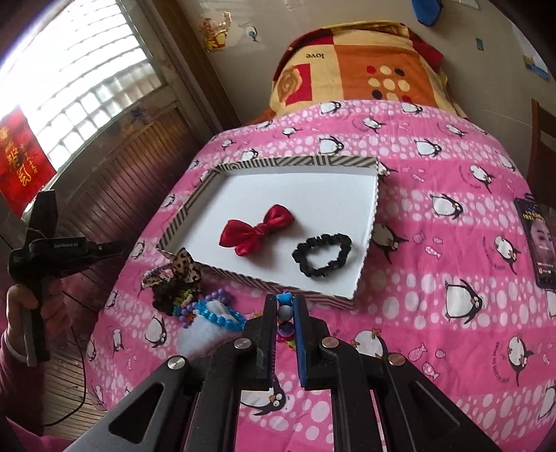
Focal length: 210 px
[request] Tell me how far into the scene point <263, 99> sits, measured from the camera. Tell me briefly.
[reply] Close to 0.73 meters.
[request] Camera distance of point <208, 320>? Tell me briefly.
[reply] 0.21 meters from the camera.
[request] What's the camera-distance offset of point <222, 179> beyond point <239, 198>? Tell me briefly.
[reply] Around 0.06 meters deeper.
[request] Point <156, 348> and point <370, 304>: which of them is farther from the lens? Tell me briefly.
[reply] Point <156, 348> sits farther back.
